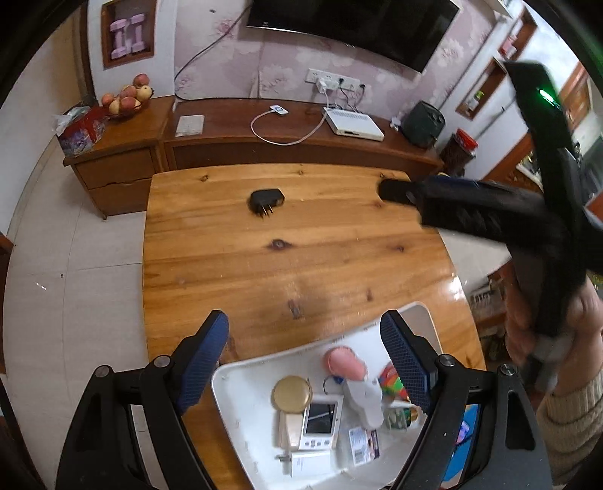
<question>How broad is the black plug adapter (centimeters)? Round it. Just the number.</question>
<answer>6</answer>
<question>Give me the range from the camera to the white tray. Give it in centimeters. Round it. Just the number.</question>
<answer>25</answer>
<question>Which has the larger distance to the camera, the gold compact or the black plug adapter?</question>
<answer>black plug adapter</answer>
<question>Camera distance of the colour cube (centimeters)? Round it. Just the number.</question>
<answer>28</answer>
